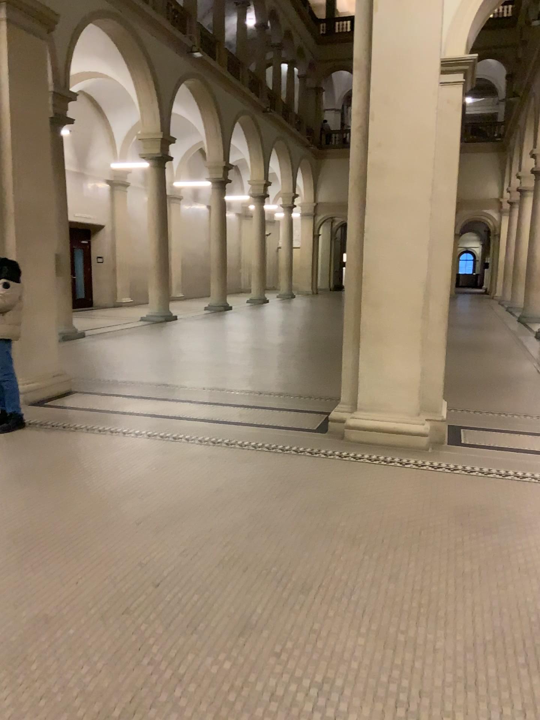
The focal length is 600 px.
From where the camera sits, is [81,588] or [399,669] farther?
[81,588]

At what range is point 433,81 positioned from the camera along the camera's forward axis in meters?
4.70

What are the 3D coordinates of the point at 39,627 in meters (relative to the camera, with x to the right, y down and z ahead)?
(-0.98, 1.17, 2.54)

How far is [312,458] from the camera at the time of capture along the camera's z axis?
480cm

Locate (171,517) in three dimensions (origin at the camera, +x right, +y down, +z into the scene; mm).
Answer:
(-591, 1004, 3627)

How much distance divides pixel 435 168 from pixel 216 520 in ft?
10.8

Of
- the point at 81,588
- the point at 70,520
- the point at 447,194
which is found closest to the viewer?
the point at 81,588

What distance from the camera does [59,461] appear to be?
15.1 feet

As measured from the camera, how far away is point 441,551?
3254 millimetres

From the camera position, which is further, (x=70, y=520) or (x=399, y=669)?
(x=70, y=520)

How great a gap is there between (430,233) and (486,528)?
97.4 inches

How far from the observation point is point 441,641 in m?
2.48

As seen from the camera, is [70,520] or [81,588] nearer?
[81,588]

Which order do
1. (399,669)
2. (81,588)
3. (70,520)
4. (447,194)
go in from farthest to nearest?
(447,194) → (70,520) → (81,588) → (399,669)

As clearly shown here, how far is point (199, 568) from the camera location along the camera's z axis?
3037 millimetres

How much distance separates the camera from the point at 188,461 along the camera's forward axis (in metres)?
4.68

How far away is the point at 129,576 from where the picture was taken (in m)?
2.94

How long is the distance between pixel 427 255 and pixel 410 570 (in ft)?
9.12

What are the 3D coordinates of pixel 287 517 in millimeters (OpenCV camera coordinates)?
(110, 1012, 3656)

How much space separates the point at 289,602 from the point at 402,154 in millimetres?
3612

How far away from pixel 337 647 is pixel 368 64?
168 inches

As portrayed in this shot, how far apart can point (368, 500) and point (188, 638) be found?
177 cm

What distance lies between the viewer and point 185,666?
230cm
